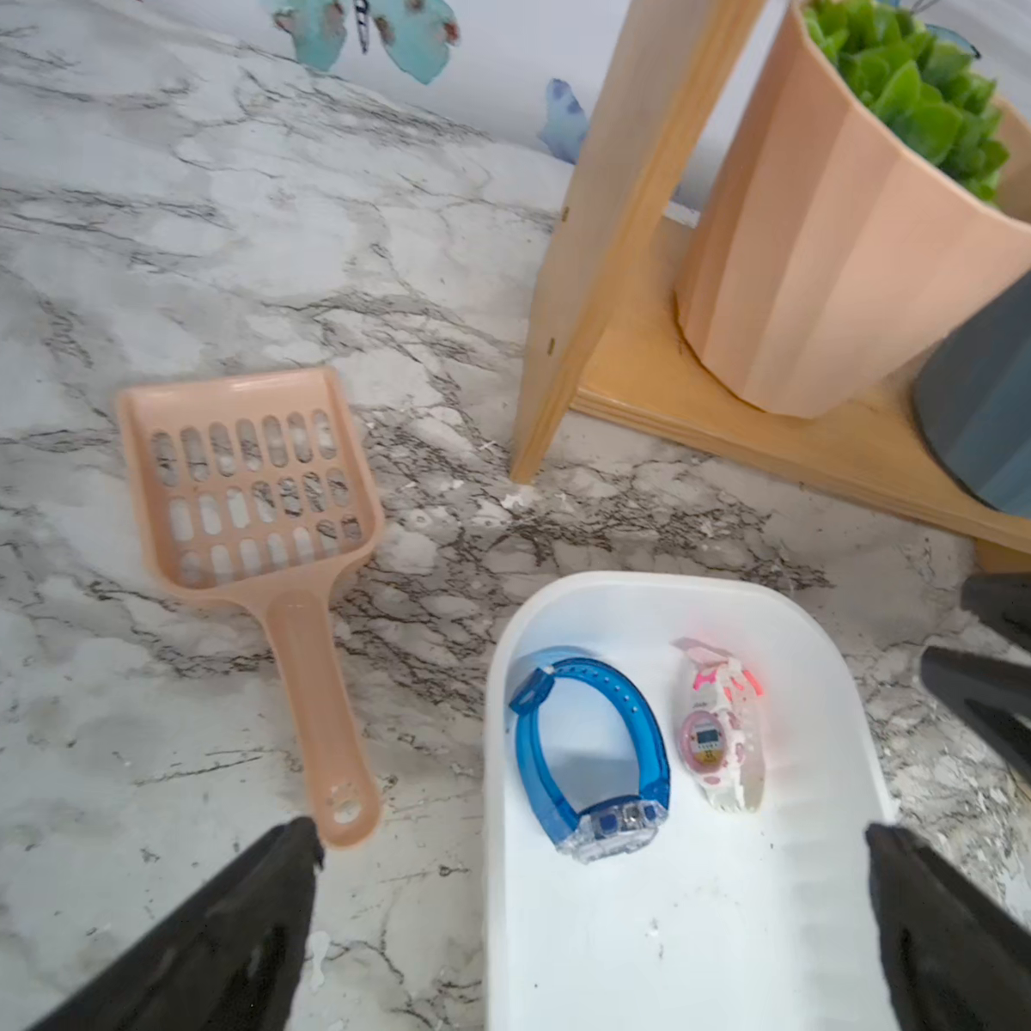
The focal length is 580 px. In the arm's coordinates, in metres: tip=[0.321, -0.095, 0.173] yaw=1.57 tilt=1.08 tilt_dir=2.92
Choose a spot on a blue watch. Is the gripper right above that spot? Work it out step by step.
Blue watch: at (605, 832)
Going straight down, the gripper lands at: (434, 889)
Error right in the image ≈ 0.054 m
Error up in the image ≈ 0.017 m
Image right, in the arm's axes = (cos(yaw), sin(yaw)) = (cos(1.57), sin(1.57)) = (0.001, 1.000)
Image up, in the arm's axes = (-sin(yaw), cos(yaw)) = (-1.000, 0.001)
Move = error right * image right + error up * image up = 0.054 * (0.001, 1.000) + 0.017 * (-1.000, 0.001) = (-0.017, 0.054) m
Target = tip + move = (0.321, -0.095) + (-0.017, 0.054) = (0.304, -0.041) m
Distance to move = sqrt((-0.017)^2 + 0.054^2) = 0.057 m
Lined up (within 0.02 m)? 0.057 >= 0.02, so no
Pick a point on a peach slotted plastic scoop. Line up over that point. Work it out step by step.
Peach slotted plastic scoop: at (255, 499)
Going straight down, the gripper lands at: (434, 889)
Error right in the image ≈ -0.100 m
Error up in the image ≈ 0.142 m
Image right, in the arm's axes = (cos(yaw), sin(yaw)) = (cos(1.57), sin(1.57)) = (0.001, 1.000)
Image up, in the arm's axes = (-sin(yaw), cos(yaw)) = (-1.000, 0.001)
Move = error right * image right + error up * image up = -0.100 * (0.001, 1.000) + 0.142 * (-1.000, 0.001) = (-0.142, -0.100) m
Target = tip + move = (0.321, -0.095) + (-0.142, -0.100) = (0.179, -0.195) m
Distance to move = sqrt((-0.142)^2 + (-0.100)^2) = 0.174 m
Lined up before moving (within 0.02 m)? 0.174 >= 0.02, so no
